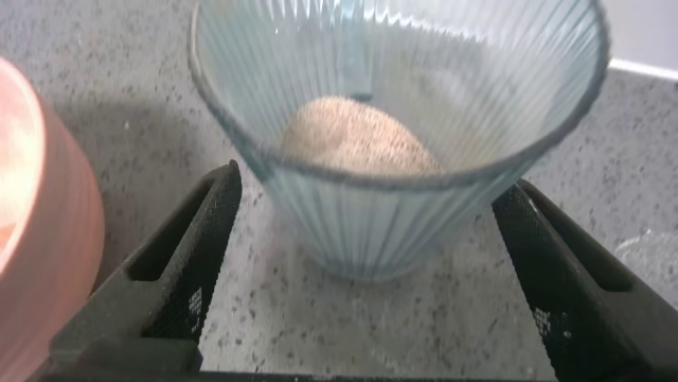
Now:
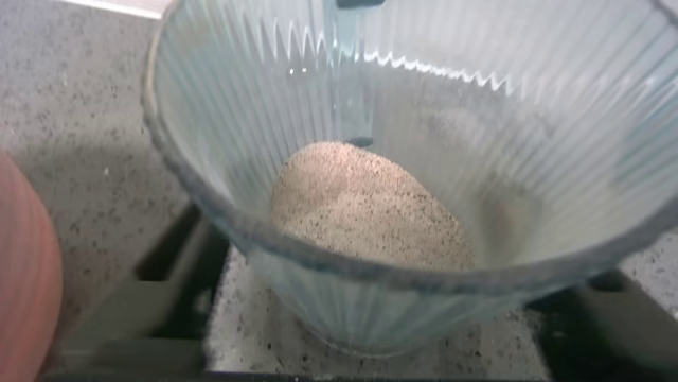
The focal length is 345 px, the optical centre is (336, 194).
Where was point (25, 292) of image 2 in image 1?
[82, 218]
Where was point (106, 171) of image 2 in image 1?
[126, 125]
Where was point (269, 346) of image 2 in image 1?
[275, 270]
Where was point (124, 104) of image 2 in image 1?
[137, 62]
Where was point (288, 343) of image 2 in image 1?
[291, 268]
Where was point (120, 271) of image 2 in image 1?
[147, 211]
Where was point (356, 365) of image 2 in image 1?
[347, 285]
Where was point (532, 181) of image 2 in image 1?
[495, 129]
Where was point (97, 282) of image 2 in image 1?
[129, 220]
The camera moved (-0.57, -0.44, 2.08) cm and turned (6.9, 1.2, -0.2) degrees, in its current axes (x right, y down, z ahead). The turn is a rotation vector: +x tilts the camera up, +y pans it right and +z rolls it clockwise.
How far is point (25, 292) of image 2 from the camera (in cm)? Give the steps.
In image 1: (82, 218)
Lens distortion: small
Corrected for the turn = (82, 218) rotated by (-6.9, -1.2, 0.2) degrees = (66, 260)
Parallax in x = 66 - 25 = 41 px
Pixels from centre = 66 - 336 = -270 px
Depth = (focal length * move right - pixels from centre * move ahead) / parallax = (345 * (-0.57) - (-270) * 2.08) / 41 = (-196.65 - (-561.6)) / 41 = 364.95 / 41 = 8.9 cm
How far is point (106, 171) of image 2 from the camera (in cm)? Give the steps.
In image 1: (126, 125)
Lens distortion: small
Corrected for the turn = (126, 125) rotated by (-6.9, -1.2, 0.2) degrees = (120, 166)
Parallax in x = 120 - 106 = 14 px
Pixels from centre = 120 - 336 = -216 px
Depth = (focal length * move right - pixels from centre * move ahead) / parallax = (345 * (-0.57) - (-216) * 2.08) / 14 = (-196.65 - (-449.28)) / 14 = 252.63 / 14 = 18.0 cm
